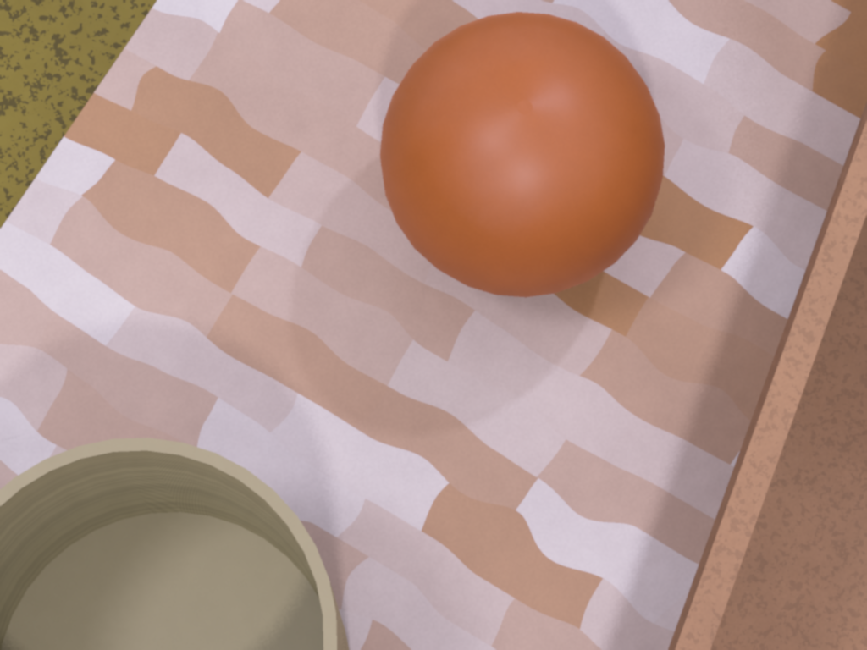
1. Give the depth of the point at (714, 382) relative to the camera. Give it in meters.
0.684 m
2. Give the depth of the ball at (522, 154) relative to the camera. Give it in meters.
0.628 m
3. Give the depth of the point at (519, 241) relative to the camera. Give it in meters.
0.636 m
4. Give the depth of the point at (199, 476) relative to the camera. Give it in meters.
0.620 m
